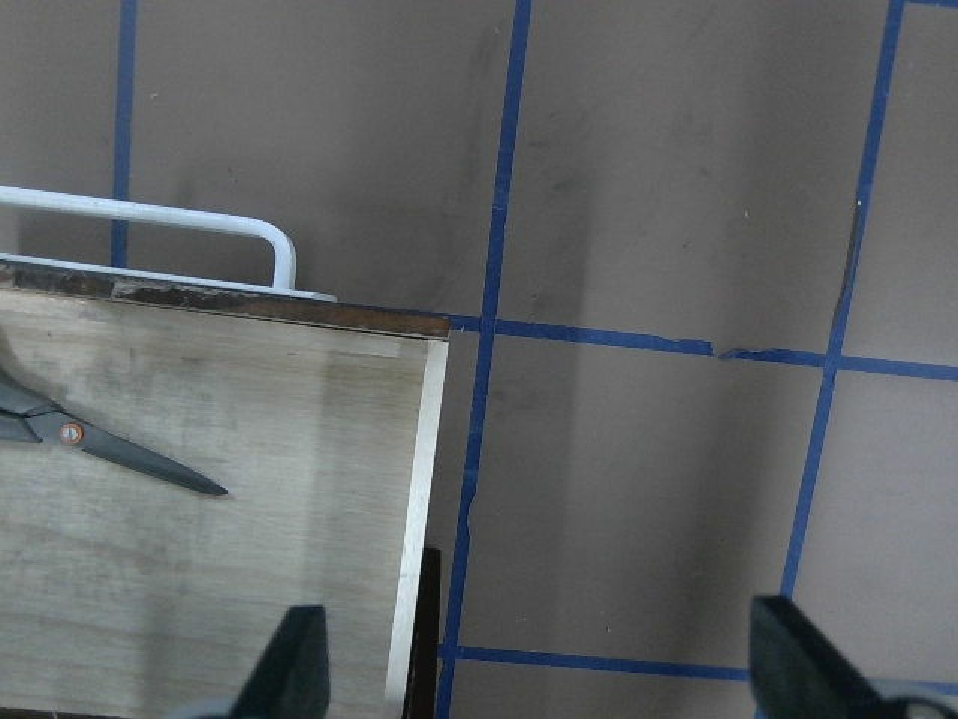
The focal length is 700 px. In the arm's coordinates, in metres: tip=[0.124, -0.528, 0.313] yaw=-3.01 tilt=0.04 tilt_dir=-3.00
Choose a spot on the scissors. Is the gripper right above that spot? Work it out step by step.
Scissors: pixel (32, 418)
Spot straight below the gripper: (486, 400)
Error right in the picture ≈ -0.229 m
Error up in the picture ≈ 0.015 m (as if seen from straight overhead; perspective puts the point's pixel below the landing spot)
Picture right, in the arm's axes = (cos(yaw), sin(yaw)) = (cos(-3.01), sin(-3.01)) = (-0.991, -0.131)
Picture up, in the arm's axes = (-sin(yaw), cos(yaw)) = (0.131, -0.991)
Move = error right × picture right + error up × picture up = -0.229 × (-0.991, -0.131) + 0.015 × (0.131, -0.991) = (0.229, 0.015) m
Target = tip + move = (0.124, -0.528) + (0.229, 0.015) = (0.353, -0.513) m
Distance to move = √(0.229² + 0.015²) = 0.229 m
Lined up (within 0.02 m)? 0.229 ≥ 0.02, so no
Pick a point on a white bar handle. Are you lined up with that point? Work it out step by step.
White bar handle: pixel (11, 195)
Spot straight below the gripper: (486, 400)
Error right in the picture ≈ -0.213 m
Error up in the picture ≈ 0.120 m
Picture right, in the arm's axes = (cos(yaw), sin(yaw)) = (cos(-3.01), sin(-3.01)) = (-0.991, -0.131)
Picture up, in the arm's axes = (-sin(yaw), cos(yaw)) = (0.131, -0.991)
Move = error right × picture right + error up × picture up = -0.213 × (-0.991, -0.131) + 0.120 × (0.131, -0.991) = (0.227, -0.091) m
Target = tip + move = (0.124, -0.528) + (0.227, -0.091) = (0.351, -0.619) m
Distance to move = √(0.227² + (-0.091)²) = 0.245 m
Lined up (within 0.02 m)? 0.245 ≥ 0.02, so no
